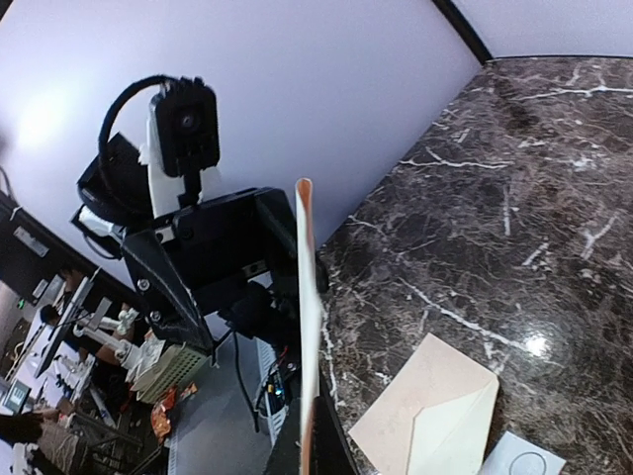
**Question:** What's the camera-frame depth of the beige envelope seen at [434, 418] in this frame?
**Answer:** 304 mm

